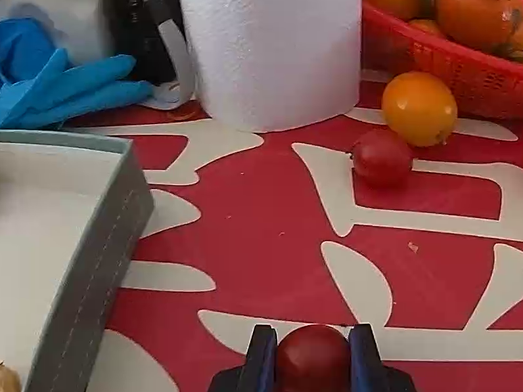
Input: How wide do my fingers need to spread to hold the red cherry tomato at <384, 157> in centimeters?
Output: 2.5cm
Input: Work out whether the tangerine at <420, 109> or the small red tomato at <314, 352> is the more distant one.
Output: The tangerine
